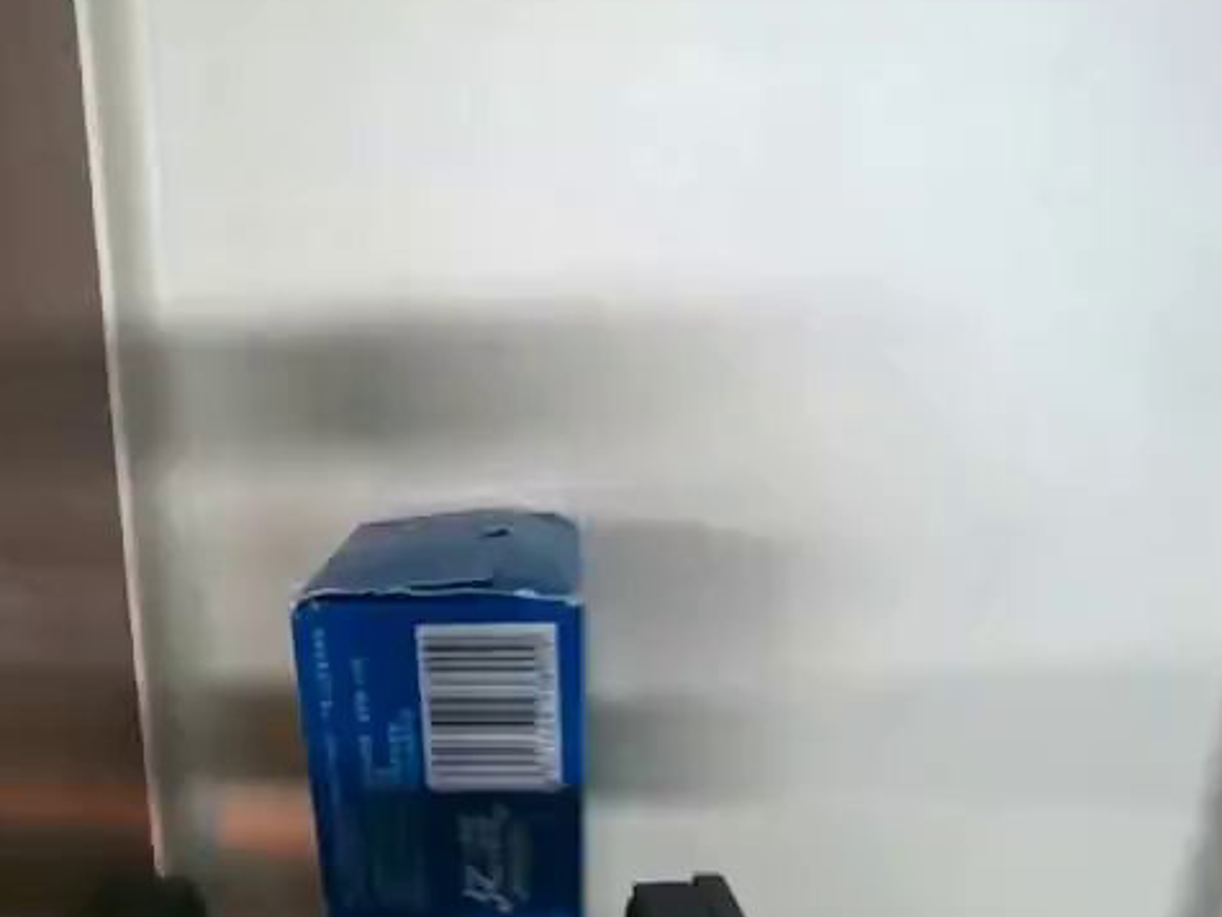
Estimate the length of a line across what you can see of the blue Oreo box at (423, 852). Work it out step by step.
Physical size ~ 5.2 cm
Endpoints: (316, 853), (581, 851)
Size in the image = sqrt((581 - 316)**2 + (853 - 851)**2) = 265 px
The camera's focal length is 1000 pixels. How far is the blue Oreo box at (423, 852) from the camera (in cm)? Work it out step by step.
Distance from the camera = focal length * physical size / size in the image = 1000 * 5.2 / 265 = 19.6 cm
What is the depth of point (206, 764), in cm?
26.7
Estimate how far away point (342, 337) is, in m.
0.228
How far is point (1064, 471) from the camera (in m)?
0.217
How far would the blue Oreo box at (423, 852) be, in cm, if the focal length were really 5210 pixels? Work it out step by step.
Distance from the camera = focal length * physical size / size in the image = 5210 * 5.2 / 265 = 102.2 cm
